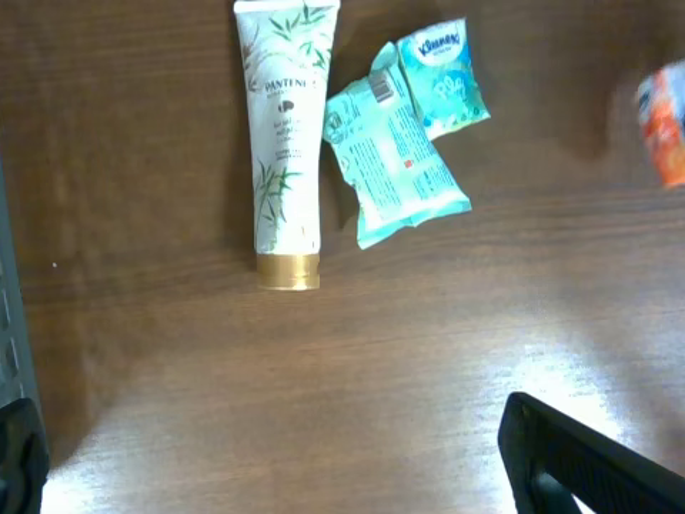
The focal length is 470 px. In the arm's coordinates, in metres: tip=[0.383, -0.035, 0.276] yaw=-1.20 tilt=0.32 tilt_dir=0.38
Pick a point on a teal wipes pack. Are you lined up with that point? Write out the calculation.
Teal wipes pack: at (396, 172)
Going straight down, the gripper lands at: (275, 261)
Offset right in the image ≈ 0.085 m
Offset up in the image ≈ 0.064 m
Image right, in the arm's axes = (cos(yaw), sin(yaw)) = (cos(-1.20), sin(-1.20)) = (0.362, -0.932)
Image up, in the arm's axes = (-sin(yaw), cos(yaw)) = (0.932, 0.362)
Move = offset right × image right + offset up × image up = 0.085 × (0.362, -0.932) + 0.064 × (0.932, 0.362) = (0.090, -0.056) m
Target = tip + move = (0.383, -0.035) + (0.090, -0.056) = (0.473, -0.091) m
Distance to move = √(0.090² + (-0.056)²) = 0.106 m
Lined up (within 0.02 m)? 0.106 ≥ 0.02, so no
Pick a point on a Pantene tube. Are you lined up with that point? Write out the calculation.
Pantene tube: at (284, 26)
Going straight down, the gripper lands at: (275, 261)
Offset right in the image ≈ 0.004 m
Offset up in the image ≈ 0.166 m
Image right, in the arm's axes = (cos(yaw), sin(yaw)) = (cos(-1.20), sin(-1.20)) = (0.362, -0.932)
Image up, in the arm's axes = (-sin(yaw), cos(yaw)) = (0.932, 0.362)
Move = offset right × image right + offset up × image up = 0.004 × (0.362, -0.932) + 0.166 × (0.932, 0.362) = (0.156, 0.056) m
Target = tip + move = (0.383, -0.035) + (0.156, 0.056) = (0.539, 0.021) m
Distance to move = √(0.156² + 0.056²) = 0.166 m
Lined up (within 0.02 m)? 0.166 ≥ 0.02, so no
